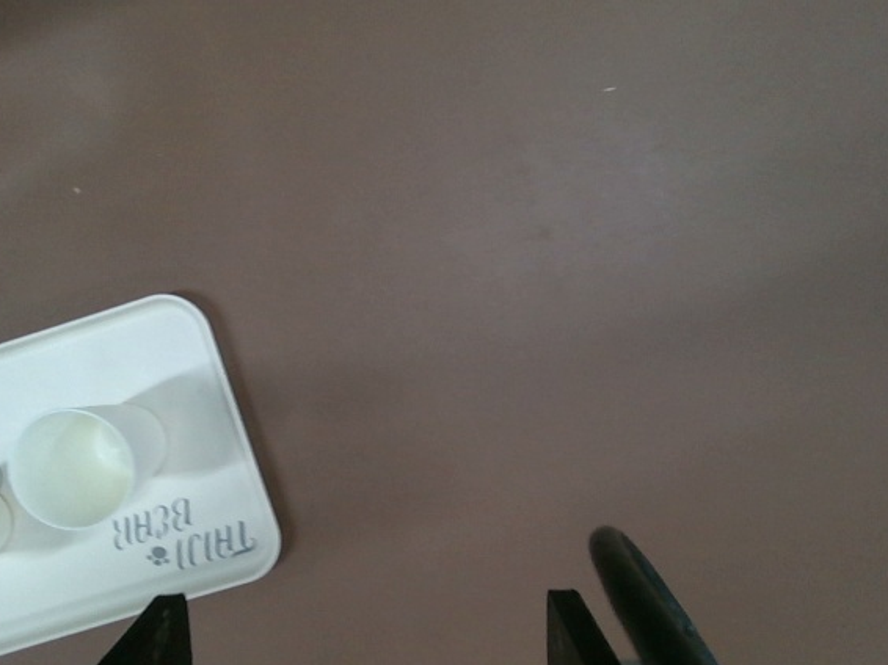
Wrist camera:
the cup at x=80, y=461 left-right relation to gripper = left
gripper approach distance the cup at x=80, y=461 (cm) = 26
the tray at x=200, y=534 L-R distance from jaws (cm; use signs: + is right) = -14
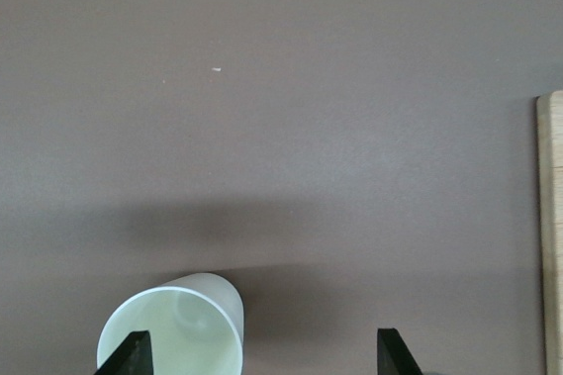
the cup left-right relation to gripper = left
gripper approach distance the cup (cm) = 11
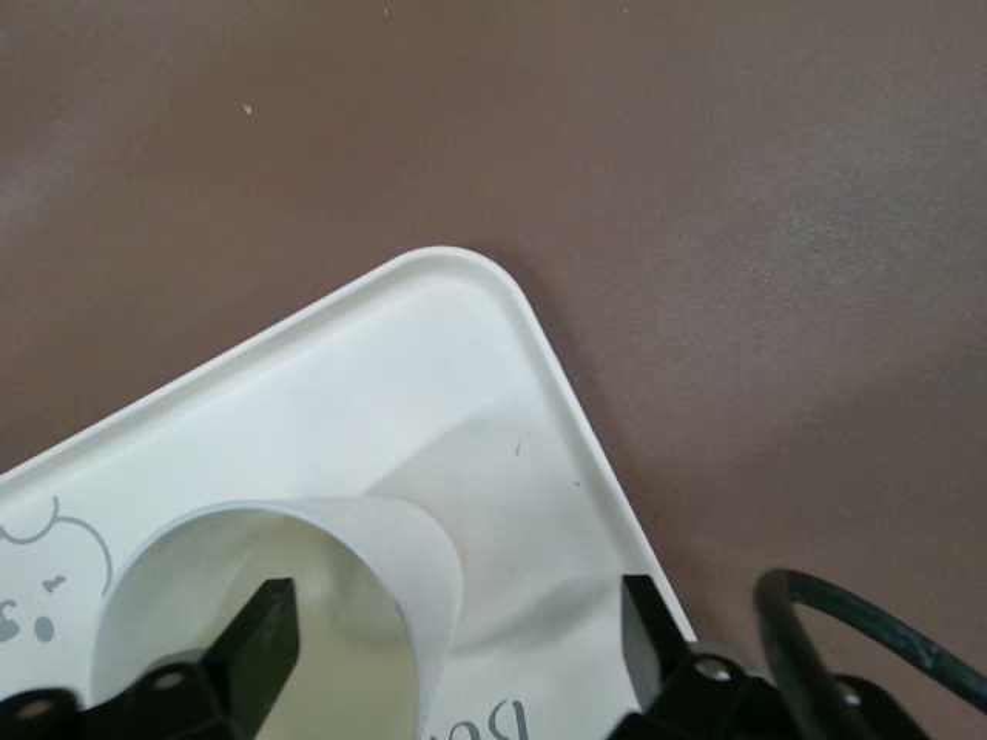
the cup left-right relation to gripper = left
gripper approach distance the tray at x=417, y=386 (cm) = 5
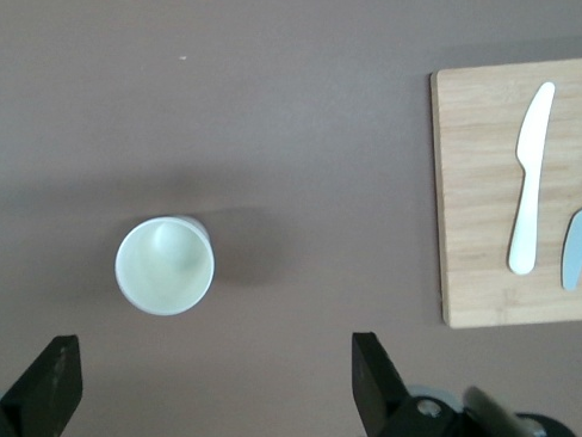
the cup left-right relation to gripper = left
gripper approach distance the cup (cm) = 27
